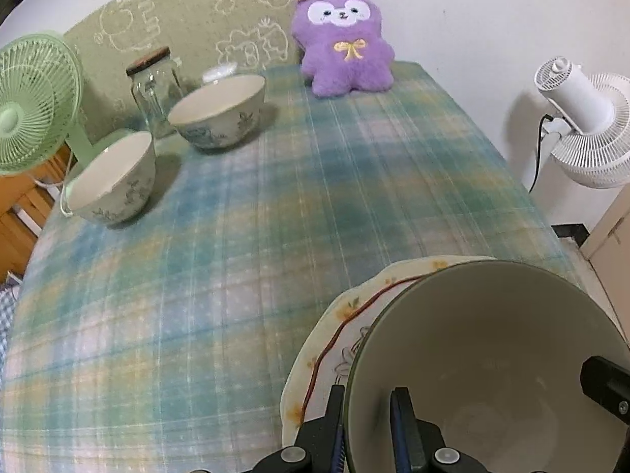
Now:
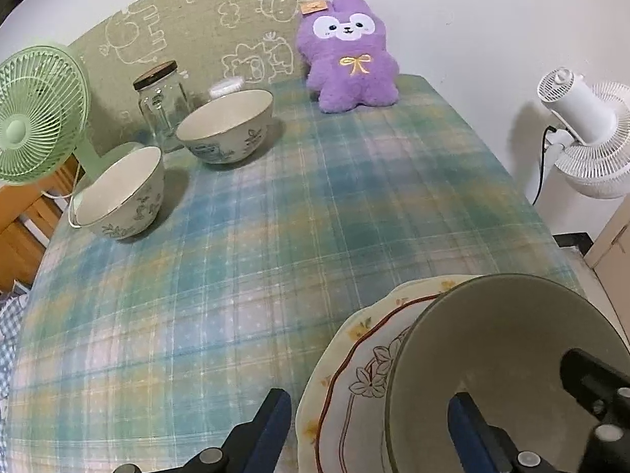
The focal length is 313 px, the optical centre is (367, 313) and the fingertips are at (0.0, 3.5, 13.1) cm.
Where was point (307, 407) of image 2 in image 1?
[292, 390]
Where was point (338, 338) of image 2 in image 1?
[325, 318]
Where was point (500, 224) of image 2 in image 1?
[494, 208]
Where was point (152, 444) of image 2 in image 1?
[140, 431]
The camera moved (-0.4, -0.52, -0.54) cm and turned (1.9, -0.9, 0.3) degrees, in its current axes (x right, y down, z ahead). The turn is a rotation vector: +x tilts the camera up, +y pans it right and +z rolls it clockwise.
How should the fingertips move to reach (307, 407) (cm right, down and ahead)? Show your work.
In image 1: (292, 390)
Lens distortion: small
With the camera's turn undone = (292, 390) rotated by (-1.9, 0.9, -0.3) degrees = (297, 401)
Parallax in x = 297 − 307 = -10 px
Pixels from centre = 297 − 367 = -70 px
Depth = (focal length × move right − pixels from centre × move ahead) / parallax = (313 × (-0.4) − (-70) × (-0.54)) / (-10) = (-125.2 − 37.8) / (-10) = -163 / (-10) = 16.3 cm
Right of the camera ≈ -3.3 cm
Down from the camera ≈ 5.1 cm
Offset = (right, down, depth) − fingertips = (-3.3, 5.1, 16.3) − (0.0, 3.5, 13.1) = (-3.3, 1.6, 3.2) cm
Would the fingertips close on that exact spot? no
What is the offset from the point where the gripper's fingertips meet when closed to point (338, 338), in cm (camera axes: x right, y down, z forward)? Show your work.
In image 1: (325, 318)
Lens distortion: small
With the camera's turn undone = (325, 318) rotated by (-1.9, 0.9, -0.3) degrees = (330, 329)
Parallax in y = 329 − 338 = -9 px, too small to triangulate
Depth by eye ≈ 18.5 cm
Right of the camera = (x − centre x) × depth / focal length = (338 − 367) × 18.5 / 313 = -1.7 cm
Down from the camera = (y − centre y) × depth / focal length = (338 − 313) × 18.5 / 313 = 1.5 cm
Offset = (right, down, depth) − fingertips = (-1.7, 1.5, 18.5) − (0.0, 3.5, 13.1) = (-1.7, -2.0, 5.4) cm
Would the fingertips close on that exact spot? no
